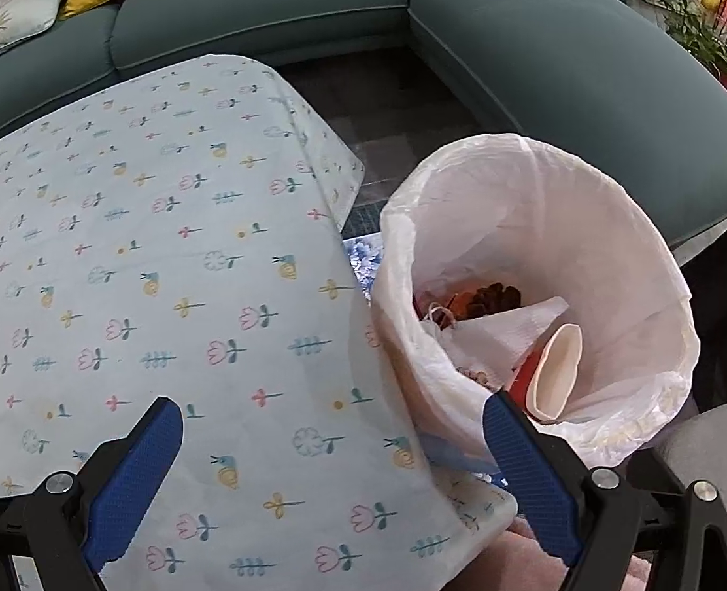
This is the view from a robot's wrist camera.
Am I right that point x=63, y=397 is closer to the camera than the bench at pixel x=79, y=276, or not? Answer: Yes.
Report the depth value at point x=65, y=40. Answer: 22.7 in.
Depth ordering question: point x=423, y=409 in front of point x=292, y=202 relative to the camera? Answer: Yes.
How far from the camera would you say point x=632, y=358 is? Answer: 11.4 in.
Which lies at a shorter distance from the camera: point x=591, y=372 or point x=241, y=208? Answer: Point x=241, y=208.
